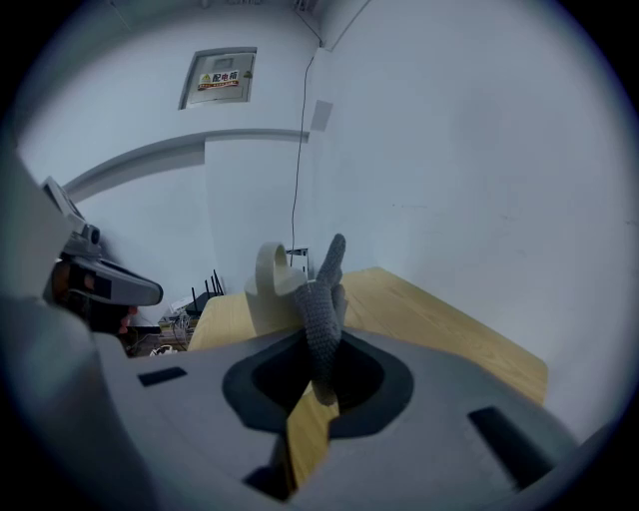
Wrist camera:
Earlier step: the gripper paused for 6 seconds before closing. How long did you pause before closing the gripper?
I paused for 6 seconds before closing the gripper.
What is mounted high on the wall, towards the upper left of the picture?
It is a grey metal electrical box with a label in Chinese characters.
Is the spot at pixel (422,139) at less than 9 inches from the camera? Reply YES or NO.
NO
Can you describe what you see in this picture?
A wide fisheye view shows a grey gripper with a grey textured, fabric-like item between its jaws, in front of a wooden table in a white-walled room.
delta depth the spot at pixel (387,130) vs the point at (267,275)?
How much farther the spot at pixel (387,130) is than the point at (267,275) from the camera: 12.0 inches.
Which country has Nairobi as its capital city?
Nairobi is the capital of Kenya.
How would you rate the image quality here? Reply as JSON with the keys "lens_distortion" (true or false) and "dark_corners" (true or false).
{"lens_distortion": true, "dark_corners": true}
